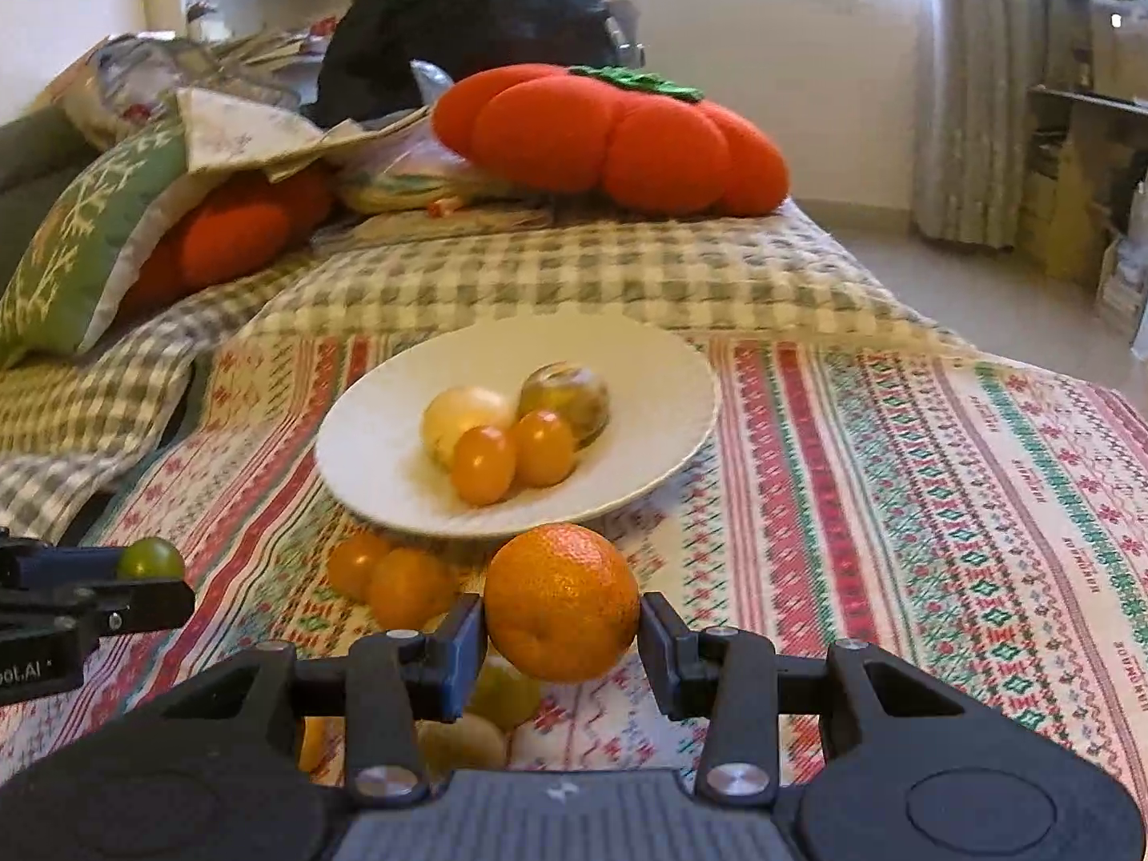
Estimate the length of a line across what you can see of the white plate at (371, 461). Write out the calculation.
Real size ≈ 20.5 cm
Opposite edges: (318, 468), (715, 381)
Size in pixels = sqrt((715 - 318)^2 + (468 - 381)^2) = 406 px
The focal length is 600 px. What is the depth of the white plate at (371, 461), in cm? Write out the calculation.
Distance from the camera = focal length * real size / size in pixels = 600 * 20.5 / 406 = 30.3 cm
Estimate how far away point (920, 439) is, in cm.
31.6
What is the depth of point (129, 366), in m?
0.395
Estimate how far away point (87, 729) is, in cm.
19.8
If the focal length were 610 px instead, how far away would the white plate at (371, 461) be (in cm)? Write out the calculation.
Distance from the camera = focal length * real size / size in pixels = 610 * 20.5 / 406 = 30.8 cm
